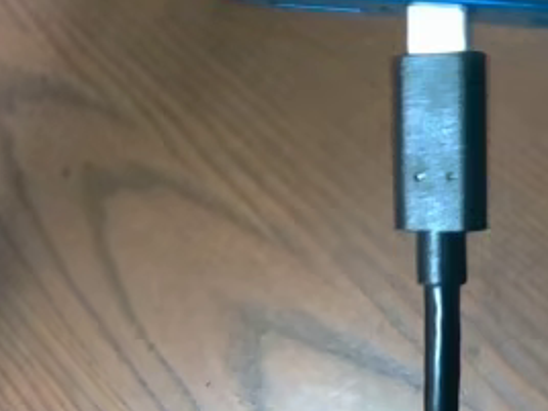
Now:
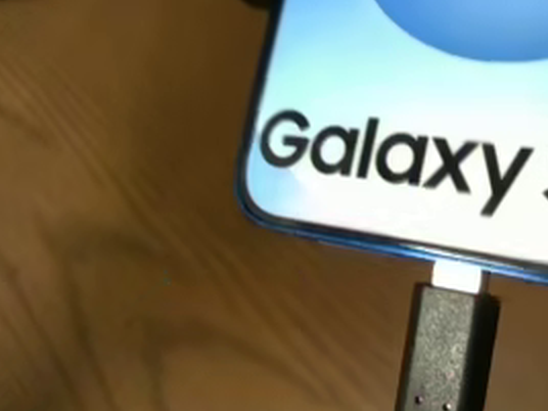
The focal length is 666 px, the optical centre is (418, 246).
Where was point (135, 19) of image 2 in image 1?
out of view
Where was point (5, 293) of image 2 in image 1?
out of view
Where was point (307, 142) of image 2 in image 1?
moved
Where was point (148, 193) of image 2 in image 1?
[77, 36]
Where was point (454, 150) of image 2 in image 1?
moved
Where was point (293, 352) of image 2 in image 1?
[238, 194]
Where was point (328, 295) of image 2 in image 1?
[272, 135]
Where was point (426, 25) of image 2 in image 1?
out of view
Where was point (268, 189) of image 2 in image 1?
moved
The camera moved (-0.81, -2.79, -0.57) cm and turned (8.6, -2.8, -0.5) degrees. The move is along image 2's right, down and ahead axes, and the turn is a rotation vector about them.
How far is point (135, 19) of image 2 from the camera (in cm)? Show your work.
In image 1: out of view, so can't triangulate
Depth by eye ≈ 42.5 cm
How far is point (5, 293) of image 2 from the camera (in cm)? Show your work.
In image 1: out of view, so can't triangulate
Depth by eye ≈ 37.4 cm
